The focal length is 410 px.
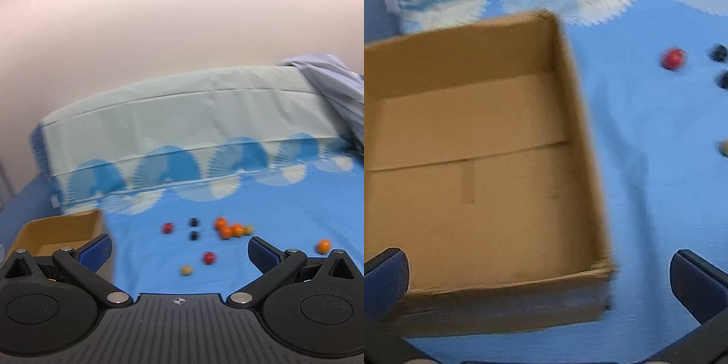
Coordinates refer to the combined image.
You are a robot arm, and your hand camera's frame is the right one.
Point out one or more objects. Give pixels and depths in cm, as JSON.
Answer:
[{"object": "empty cardboard box", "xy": [465, 145], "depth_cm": 49.8}]

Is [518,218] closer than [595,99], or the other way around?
[518,218]

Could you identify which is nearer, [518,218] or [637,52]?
[518,218]

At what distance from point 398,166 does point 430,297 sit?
0.235 metres

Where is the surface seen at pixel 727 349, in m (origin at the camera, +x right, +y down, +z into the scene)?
(0.035, 0.033, 0.067)

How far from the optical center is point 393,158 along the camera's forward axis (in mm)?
495

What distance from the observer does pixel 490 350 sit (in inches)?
15.46

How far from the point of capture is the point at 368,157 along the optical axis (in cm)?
48.8

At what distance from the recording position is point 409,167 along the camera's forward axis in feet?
1.601

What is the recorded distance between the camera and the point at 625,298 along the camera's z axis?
0.403 m

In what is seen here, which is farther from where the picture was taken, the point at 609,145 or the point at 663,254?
the point at 609,145

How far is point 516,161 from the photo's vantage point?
18.87 inches

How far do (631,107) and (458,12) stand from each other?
1.272ft

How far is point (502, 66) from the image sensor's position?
20.92 inches

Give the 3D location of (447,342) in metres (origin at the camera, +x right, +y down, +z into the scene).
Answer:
(-0.105, 0.173, 0.399)

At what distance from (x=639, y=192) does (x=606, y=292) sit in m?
0.162

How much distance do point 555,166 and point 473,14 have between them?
0.390 meters

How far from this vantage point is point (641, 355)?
36.8 cm
